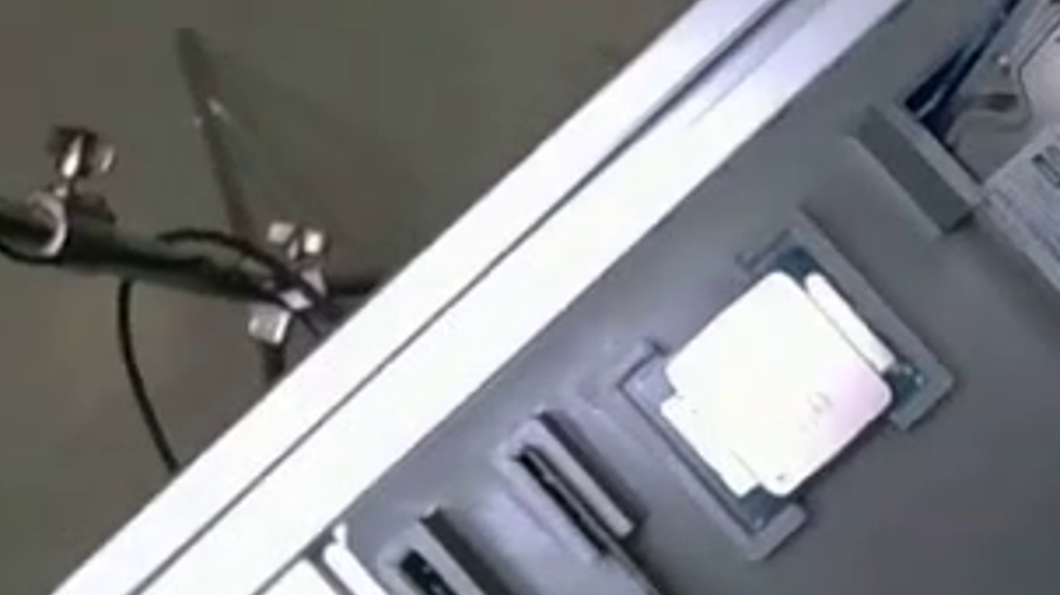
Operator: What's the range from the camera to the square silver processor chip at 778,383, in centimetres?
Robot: Somewhere near 32.2 cm.
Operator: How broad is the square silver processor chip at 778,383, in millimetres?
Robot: It measures about 50 mm.
